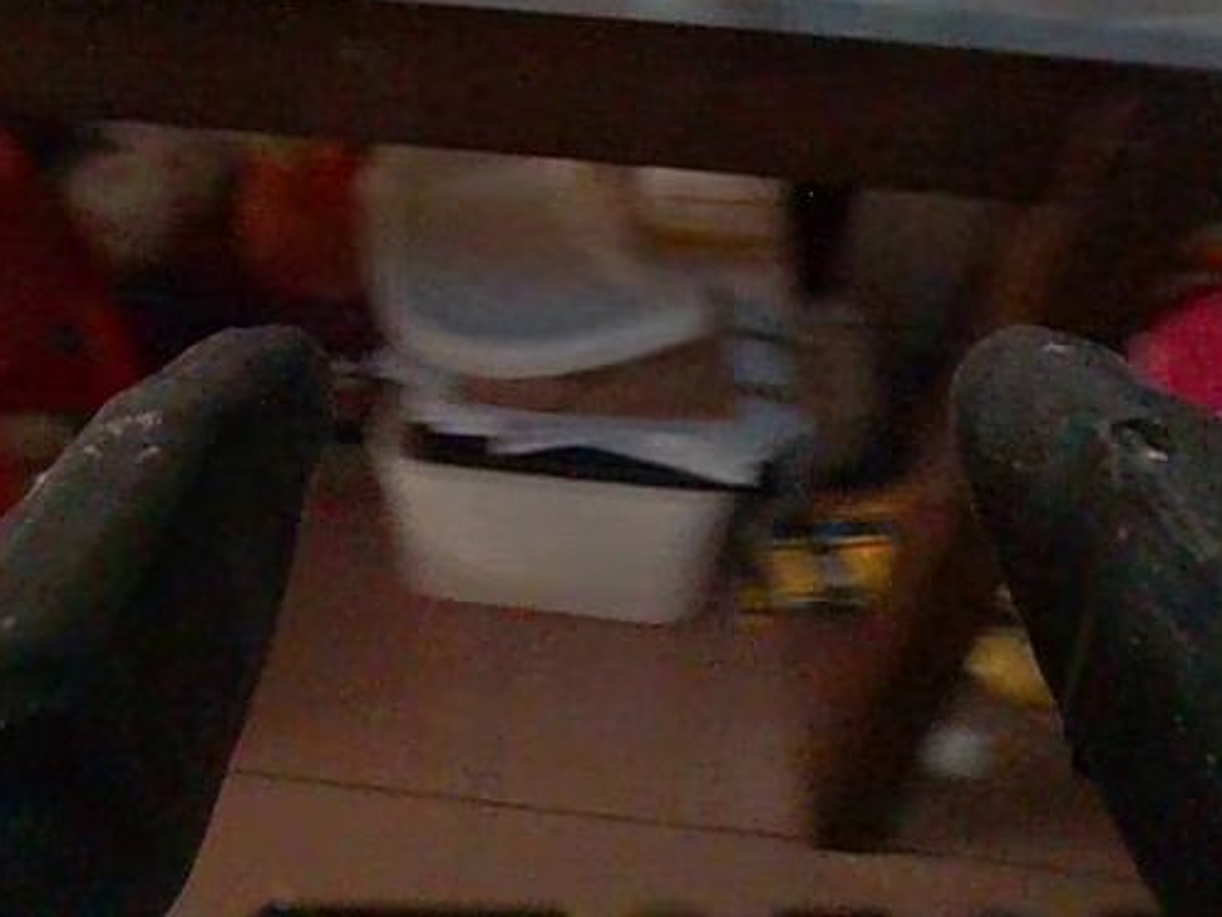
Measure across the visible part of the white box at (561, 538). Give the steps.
Actual span: about 31.0 cm
Endpoints: (386, 494), (711, 576)
Apparent span = sqrt((711 - 386)^2 + (576 - 494)^2) = 335 px
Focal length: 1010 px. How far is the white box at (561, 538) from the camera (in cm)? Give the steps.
Depth = focal length * actual span / apparent span = 1010 * 31.0 / 335 = 93.5 cm
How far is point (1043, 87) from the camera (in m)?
0.410
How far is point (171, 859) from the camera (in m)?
0.070
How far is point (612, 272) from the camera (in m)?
0.899
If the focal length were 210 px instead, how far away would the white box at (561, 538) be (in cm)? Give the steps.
Depth = focal length * actual span / apparent span = 210 * 31.0 / 335 = 19.4 cm
